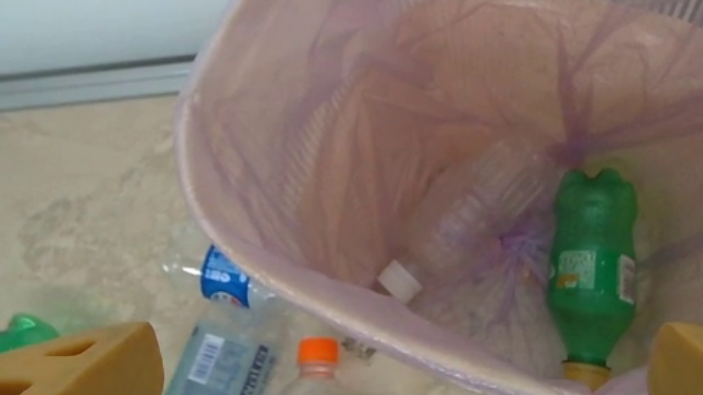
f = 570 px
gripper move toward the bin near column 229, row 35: 7.1 centimeters to the left, 0.9 centimeters up, 15.3 centimeters forward
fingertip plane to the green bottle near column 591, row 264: 24.8 centimeters
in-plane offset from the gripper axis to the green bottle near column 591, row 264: 13.0 centimeters to the right, 18.0 centimeters down
